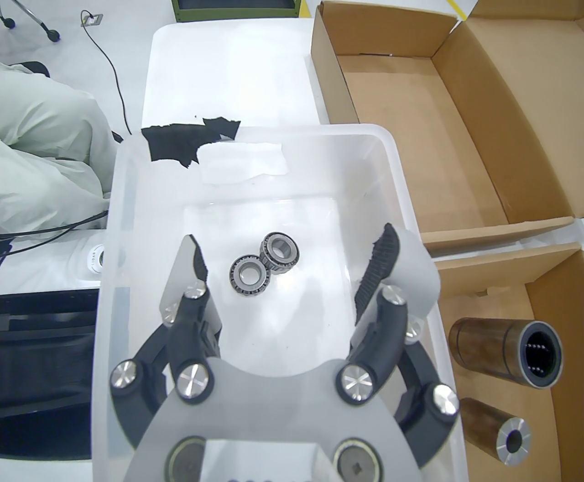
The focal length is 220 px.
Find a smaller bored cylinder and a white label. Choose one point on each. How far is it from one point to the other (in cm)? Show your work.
Smaller bored cylinder: at (498, 437), depth ≈ 13.9 cm
White label: at (242, 162), depth ≈ 18.0 cm
Difference in the image plane ≈ 29.0 cm
Depth difference = 18.0 - 13.9 = 4.1 cm
Total distance = √(difference in the image plane² + depth difference²) = √(29.0² + 4.1²) = 29.3 cm
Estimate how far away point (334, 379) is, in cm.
5.8
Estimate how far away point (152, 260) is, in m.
0.214
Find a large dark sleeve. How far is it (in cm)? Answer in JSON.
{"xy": [505, 350], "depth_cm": 14.9}
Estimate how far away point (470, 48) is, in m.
0.258
